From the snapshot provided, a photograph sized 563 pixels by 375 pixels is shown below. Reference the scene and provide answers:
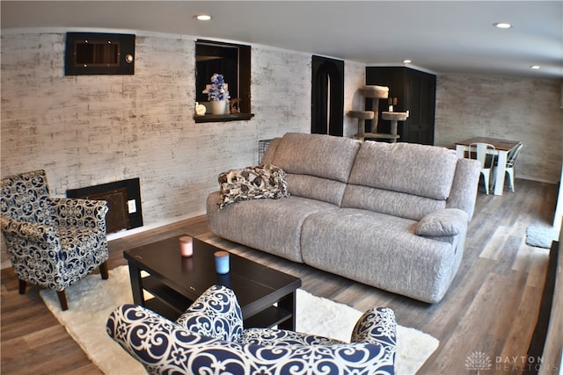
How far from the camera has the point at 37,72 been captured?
3633 millimetres

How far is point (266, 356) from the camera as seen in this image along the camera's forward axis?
1018 millimetres

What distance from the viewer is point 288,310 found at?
2.49m

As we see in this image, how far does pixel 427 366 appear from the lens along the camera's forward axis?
2340 millimetres

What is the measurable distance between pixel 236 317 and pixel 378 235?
1821mm

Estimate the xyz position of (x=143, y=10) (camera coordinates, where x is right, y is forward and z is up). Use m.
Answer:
(-0.96, 3.04, 1.24)

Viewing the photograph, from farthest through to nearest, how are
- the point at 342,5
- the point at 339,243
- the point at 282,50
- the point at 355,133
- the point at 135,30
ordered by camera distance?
1. the point at 355,133
2. the point at 282,50
3. the point at 135,30
4. the point at 339,243
5. the point at 342,5

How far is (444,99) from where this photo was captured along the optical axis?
9008 mm

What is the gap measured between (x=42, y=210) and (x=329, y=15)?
2.55 metres

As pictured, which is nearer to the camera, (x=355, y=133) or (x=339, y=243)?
(x=339, y=243)

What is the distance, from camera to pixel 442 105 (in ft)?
29.7

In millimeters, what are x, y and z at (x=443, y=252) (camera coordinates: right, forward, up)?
(1072, 2867, -430)

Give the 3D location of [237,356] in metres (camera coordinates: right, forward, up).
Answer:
(-0.10, 1.01, -0.39)

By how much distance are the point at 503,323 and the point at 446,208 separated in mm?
930

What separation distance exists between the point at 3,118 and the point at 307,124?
13.3 feet

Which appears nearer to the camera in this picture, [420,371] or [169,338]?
[169,338]

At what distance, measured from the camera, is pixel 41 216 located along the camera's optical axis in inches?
127

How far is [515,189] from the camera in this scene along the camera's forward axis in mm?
6918

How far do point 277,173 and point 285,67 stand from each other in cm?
229

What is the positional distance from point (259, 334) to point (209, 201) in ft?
8.20

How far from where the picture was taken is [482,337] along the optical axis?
8.59 feet

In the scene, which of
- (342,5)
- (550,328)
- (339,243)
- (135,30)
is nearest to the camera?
(550,328)

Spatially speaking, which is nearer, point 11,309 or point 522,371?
point 522,371
